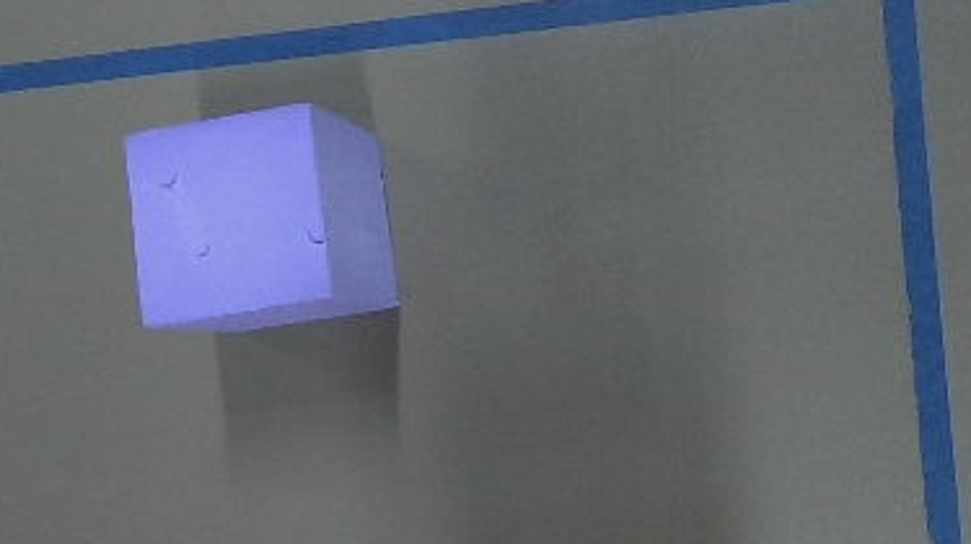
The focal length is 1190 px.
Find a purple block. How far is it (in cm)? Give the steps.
Position in the image: (257, 203)
Endpoints: (135, 236), (384, 201)
Apparent span = sqrt((384 - 135)^2 + (236 - 201)^2) = 251 px
Real span: about 8.0 cm
Depth = focal length * real span / apparent span = 1190 * 8.0 / 251 = 37.9 cm
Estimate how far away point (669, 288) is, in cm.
39.6
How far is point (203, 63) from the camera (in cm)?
43.0
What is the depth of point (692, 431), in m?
0.392
